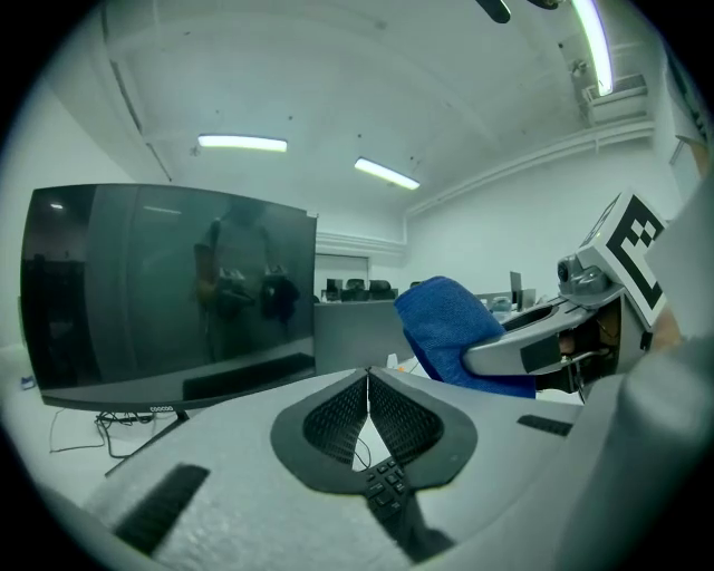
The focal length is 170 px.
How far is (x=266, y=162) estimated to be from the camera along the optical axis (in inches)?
95.04

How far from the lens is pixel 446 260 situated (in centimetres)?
318.9

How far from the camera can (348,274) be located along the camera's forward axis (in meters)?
3.927

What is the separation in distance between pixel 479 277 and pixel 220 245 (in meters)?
3.337

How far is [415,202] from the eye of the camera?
3758 mm

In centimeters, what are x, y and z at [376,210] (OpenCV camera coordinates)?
(30.1, -173.1, 371.1)

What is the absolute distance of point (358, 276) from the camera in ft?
13.246

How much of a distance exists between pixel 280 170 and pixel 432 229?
3.312 m

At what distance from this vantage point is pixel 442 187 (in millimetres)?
3114

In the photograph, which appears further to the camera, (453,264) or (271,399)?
(453,264)

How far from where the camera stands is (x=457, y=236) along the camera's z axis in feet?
9.710

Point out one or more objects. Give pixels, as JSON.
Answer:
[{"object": "keyboard", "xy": [384, 482]}]

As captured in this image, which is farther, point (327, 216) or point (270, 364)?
point (327, 216)

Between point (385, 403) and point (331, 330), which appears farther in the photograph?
point (331, 330)

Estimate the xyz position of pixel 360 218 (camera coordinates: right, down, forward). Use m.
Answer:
(-0.057, -1.472, 3.562)

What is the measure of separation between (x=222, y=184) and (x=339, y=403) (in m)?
3.990

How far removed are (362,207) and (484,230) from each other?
2.507m

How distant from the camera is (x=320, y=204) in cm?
318.3
